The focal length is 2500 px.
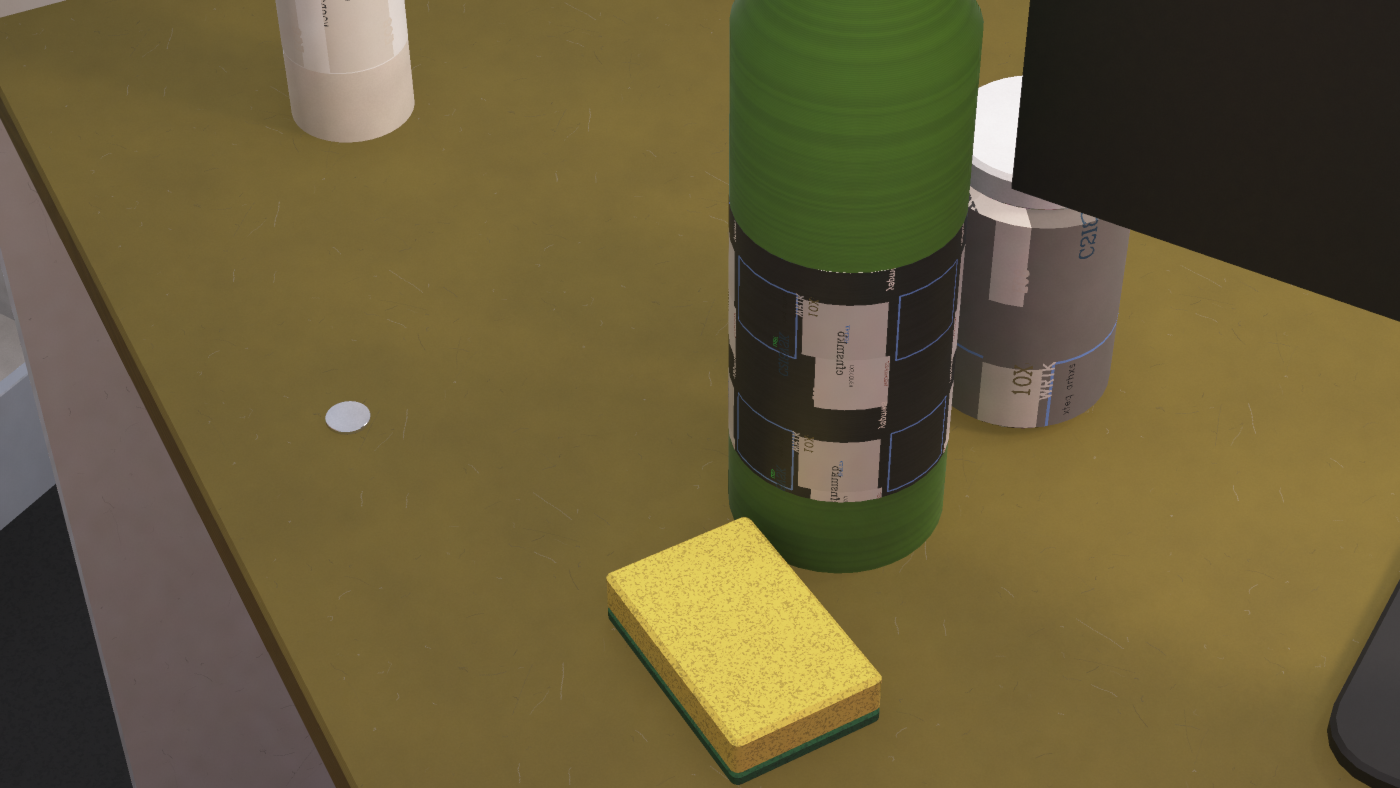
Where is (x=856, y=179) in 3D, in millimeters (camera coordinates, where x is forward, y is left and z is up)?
(857, -54, 74)

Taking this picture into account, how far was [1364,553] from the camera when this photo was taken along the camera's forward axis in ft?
3.271

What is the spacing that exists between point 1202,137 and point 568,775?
0.324 metres

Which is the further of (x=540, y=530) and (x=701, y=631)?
(x=540, y=530)

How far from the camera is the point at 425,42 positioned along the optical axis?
1262 millimetres

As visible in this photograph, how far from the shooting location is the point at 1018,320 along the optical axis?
100.4cm

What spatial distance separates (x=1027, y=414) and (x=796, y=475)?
128 mm

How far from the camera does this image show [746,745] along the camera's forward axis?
89.8cm

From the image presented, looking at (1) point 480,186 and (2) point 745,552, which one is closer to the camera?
(2) point 745,552

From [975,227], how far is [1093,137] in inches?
3.70

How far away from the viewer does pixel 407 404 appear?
41.91 inches

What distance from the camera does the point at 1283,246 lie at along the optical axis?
88.5cm

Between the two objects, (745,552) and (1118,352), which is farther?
(1118,352)

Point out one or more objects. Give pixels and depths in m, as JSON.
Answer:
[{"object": "sponge", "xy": [743, 649], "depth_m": 0.928}]

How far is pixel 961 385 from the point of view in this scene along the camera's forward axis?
3.416 feet

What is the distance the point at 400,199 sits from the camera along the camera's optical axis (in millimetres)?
1168

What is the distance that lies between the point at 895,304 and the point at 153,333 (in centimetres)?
37.0

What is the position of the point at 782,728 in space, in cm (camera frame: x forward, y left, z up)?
(90.4, -3.0, -12.1)
